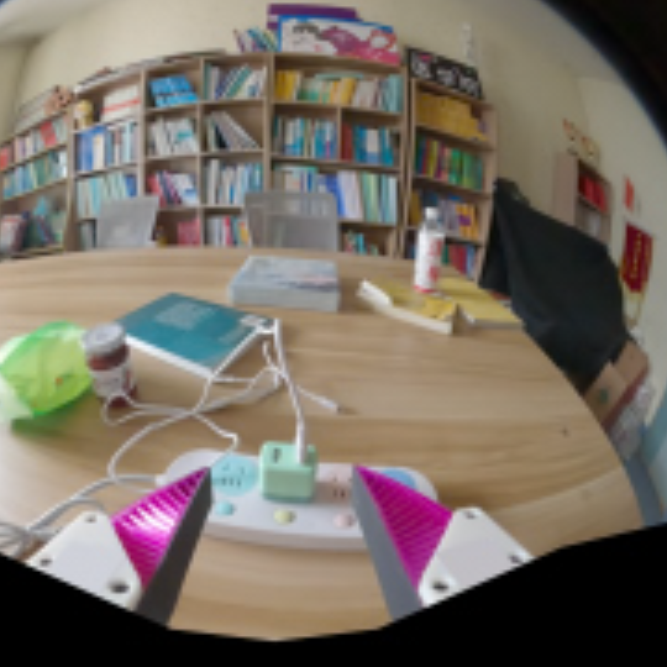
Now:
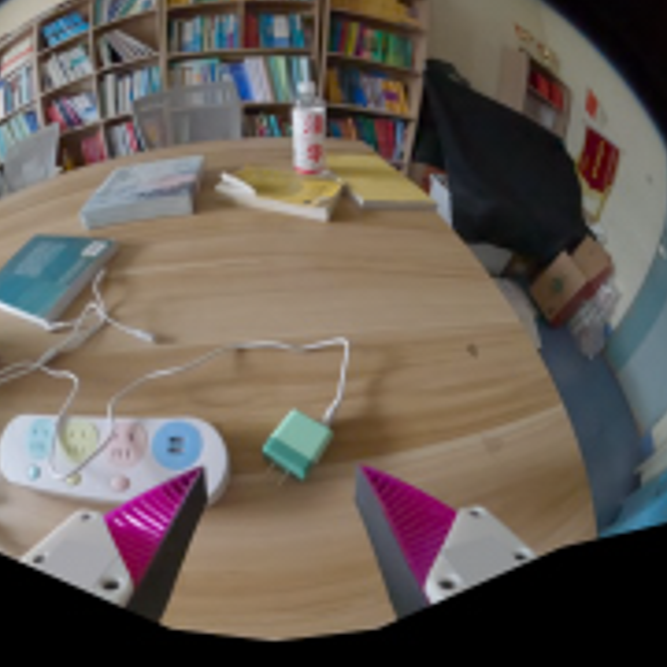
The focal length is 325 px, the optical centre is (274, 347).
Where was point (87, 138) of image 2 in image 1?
[183, 221]
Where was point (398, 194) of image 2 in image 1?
[494, 315]
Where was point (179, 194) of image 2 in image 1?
[330, 292]
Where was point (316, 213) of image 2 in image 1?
[441, 326]
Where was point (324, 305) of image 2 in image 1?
[465, 398]
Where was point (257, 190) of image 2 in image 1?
[393, 301]
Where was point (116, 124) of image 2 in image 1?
[215, 214]
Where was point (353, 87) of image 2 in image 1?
hidden
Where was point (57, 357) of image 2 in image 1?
[226, 407]
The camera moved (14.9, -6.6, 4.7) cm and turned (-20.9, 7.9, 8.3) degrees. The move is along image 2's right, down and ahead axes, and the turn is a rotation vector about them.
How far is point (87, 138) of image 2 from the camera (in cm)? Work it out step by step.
In image 1: (183, 221)
Lens distortion: too large to triangulate
Estimated depth: about 138.4 cm
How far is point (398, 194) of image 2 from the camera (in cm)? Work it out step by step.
In image 1: (494, 315)
Lens distortion: too large to triangulate
Estimated depth: about 54.8 cm
